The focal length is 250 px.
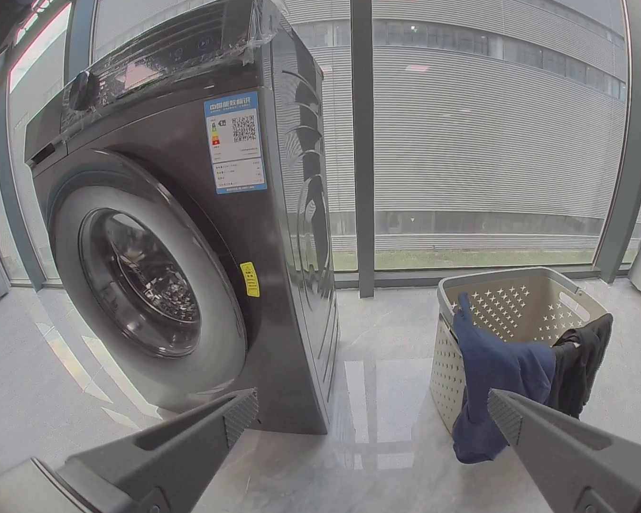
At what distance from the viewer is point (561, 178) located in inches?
32.83

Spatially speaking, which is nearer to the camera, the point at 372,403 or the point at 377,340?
the point at 372,403

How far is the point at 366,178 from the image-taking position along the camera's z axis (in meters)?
0.860

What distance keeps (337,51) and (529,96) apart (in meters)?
0.839

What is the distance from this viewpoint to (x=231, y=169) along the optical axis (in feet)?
0.914

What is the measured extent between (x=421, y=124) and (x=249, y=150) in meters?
0.888

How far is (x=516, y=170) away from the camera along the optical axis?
0.875m

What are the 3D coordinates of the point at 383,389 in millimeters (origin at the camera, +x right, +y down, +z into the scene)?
(173, 389, 647)

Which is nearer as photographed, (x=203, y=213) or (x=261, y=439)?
(x=203, y=213)

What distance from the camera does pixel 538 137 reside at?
2.586 feet

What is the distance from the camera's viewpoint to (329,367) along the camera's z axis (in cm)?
60.9

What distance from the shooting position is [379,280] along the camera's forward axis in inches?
44.15

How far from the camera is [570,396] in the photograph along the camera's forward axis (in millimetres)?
291

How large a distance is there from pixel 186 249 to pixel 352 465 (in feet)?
1.869

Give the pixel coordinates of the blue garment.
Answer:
[490,379]

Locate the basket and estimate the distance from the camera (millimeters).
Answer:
(516,302), 537 millimeters

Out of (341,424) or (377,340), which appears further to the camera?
(377,340)

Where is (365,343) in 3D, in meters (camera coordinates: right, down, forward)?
(0.151, 0.307, 0.827)

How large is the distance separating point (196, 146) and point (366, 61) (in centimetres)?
72.0
